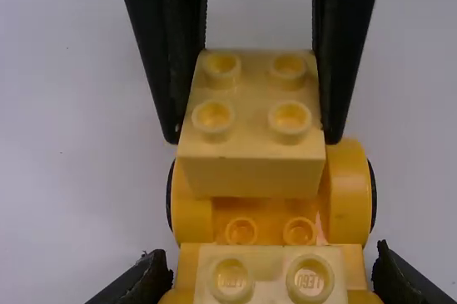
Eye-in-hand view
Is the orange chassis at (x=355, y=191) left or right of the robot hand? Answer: right
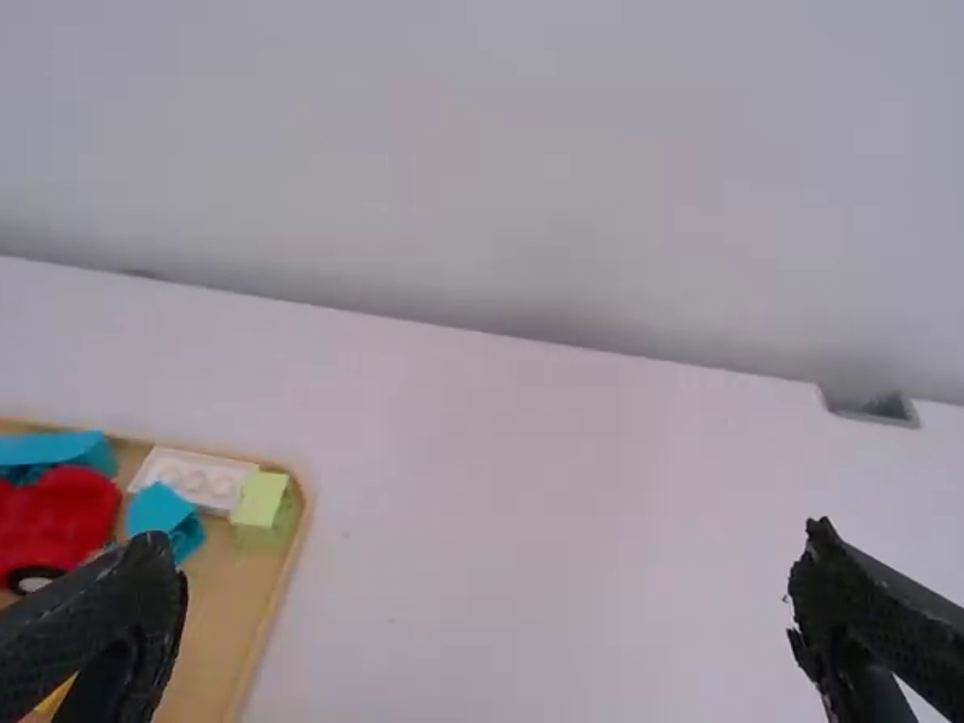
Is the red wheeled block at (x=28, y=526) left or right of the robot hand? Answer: left
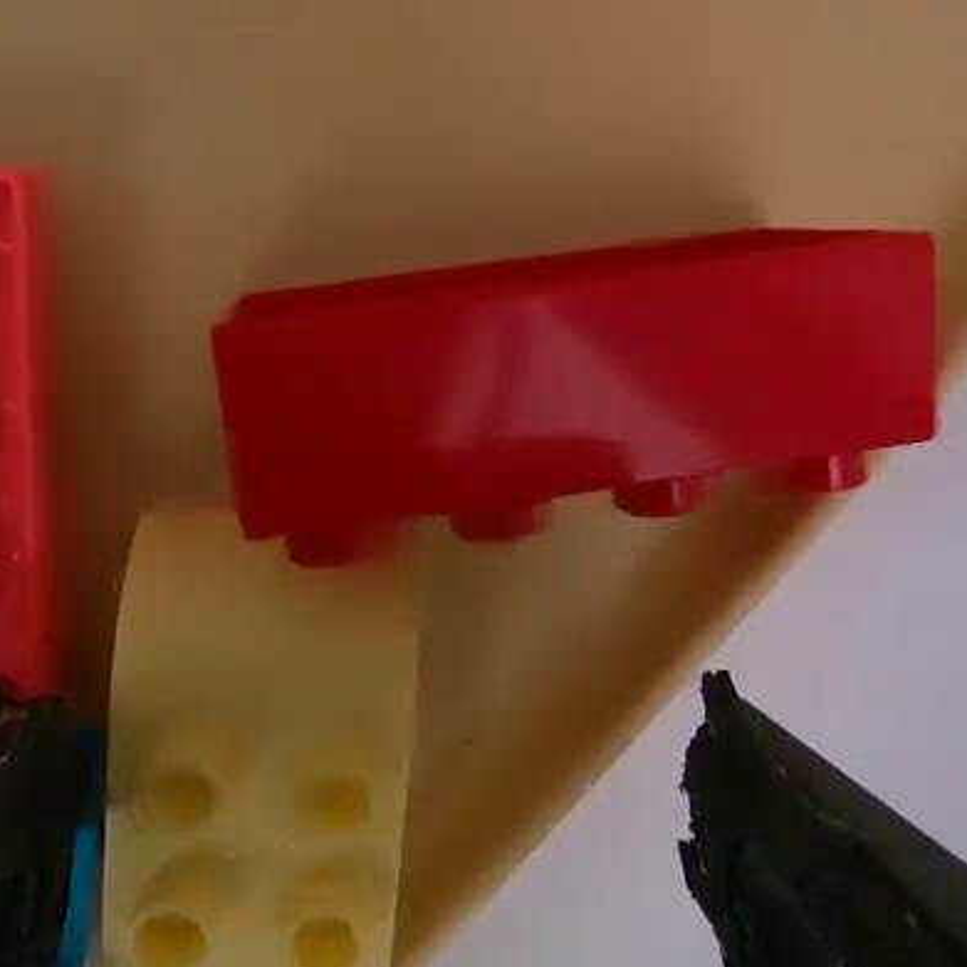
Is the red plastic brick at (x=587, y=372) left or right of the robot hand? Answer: right
